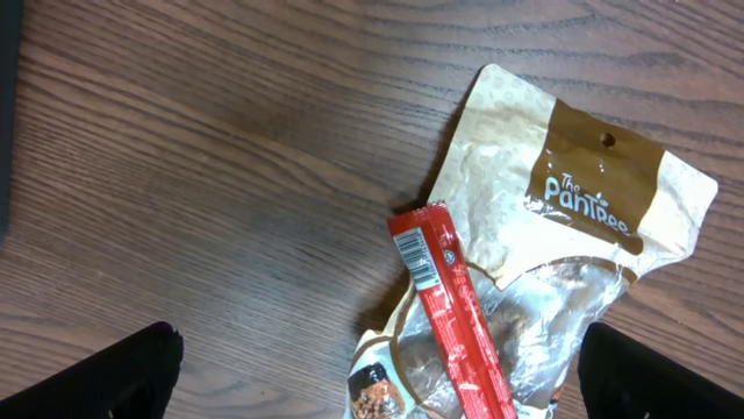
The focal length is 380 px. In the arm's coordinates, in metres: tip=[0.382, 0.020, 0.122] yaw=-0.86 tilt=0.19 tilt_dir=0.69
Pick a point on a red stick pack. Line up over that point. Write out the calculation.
Red stick pack: at (422, 228)
Spot straight below the gripper: (371, 211)
Error right in the image ≈ 0.027 m
Error up in the image ≈ -0.004 m
Image right, in the arm's axes = (cos(yaw), sin(yaw)) = (cos(-0.86), sin(-0.86)) = (0.652, -0.758)
Image up, in the arm's axes = (-sin(yaw), cos(yaw)) = (0.758, 0.652)
Move = error right × image right + error up × image up = 0.027 × (0.652, -0.758) + (-0.004) × (0.758, 0.652) = (0.015, -0.023) m
New position = tip + move = (0.382, 0.020) + (0.015, -0.023) = (0.397, -0.003) m
Distance to move = √(0.015² + (-0.023)²) = 0.027 m
Lined up before the move (within 0.02 m)? 0.027 ≥ 0.02, so no
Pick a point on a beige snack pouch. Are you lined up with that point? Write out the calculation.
Beige snack pouch: at (577, 204)
Spot straight below the gripper: (371, 211)
Error right in the image ≈ 0.105 m
Error up in the image ≈ 0.011 m
Image right, in the arm's axes = (cos(yaw), sin(yaw)) = (cos(-0.86), sin(-0.86)) = (0.652, -0.758)
Image up, in the arm's axes = (-sin(yaw), cos(yaw)) = (0.758, 0.652)
Move = error right × image right + error up × image up = 0.105 × (0.652, -0.758) + 0.011 × (0.758, 0.652) = (0.077, -0.072) m
New position = tip + move = (0.382, 0.020) + (0.077, -0.072) = (0.459, -0.052) m
Distance to move = √(0.077² + (-0.072)²) = 0.105 m
Lined up (within 0.02 m)? 0.105 ≥ 0.02, so no
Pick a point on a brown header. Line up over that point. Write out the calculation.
Brown header: at (595, 170)
Spot straight below the gripper: (371, 211)
Error right in the image ≈ 0.116 m
Error up in the image ≈ 0.028 m
Image right, in the arm's axes = (cos(yaw), sin(yaw)) = (cos(-0.86), sin(-0.86)) = (0.652, -0.758)
Image up, in the arm's axes = (-sin(yaw), cos(yaw)) = (0.758, 0.652)
Move = error right × image right + error up × image up = 0.116 × (0.652, -0.758) + 0.028 × (0.758, 0.652) = (0.097, -0.070) m
New position = tip + move = (0.382, 0.020) + (0.097, -0.070) = (0.479, -0.050) m
Distance to move = √(0.097² + (-0.070)²) = 0.120 m
Lined up before the move (within 0.02 m)? 0.120 ≥ 0.02, so no
